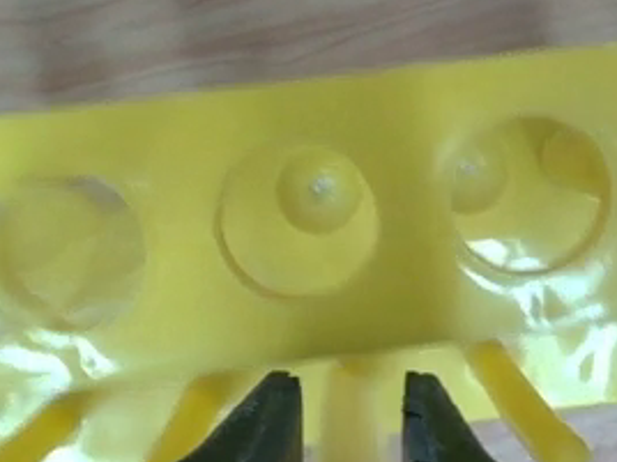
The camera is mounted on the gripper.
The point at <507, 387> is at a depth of 144mm.
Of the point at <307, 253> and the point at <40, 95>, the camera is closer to the point at <307, 253>.
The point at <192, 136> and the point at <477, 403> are 61mm apart.
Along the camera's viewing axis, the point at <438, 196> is 140mm out.
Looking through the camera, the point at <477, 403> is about 156mm away.
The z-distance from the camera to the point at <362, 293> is 142mm.
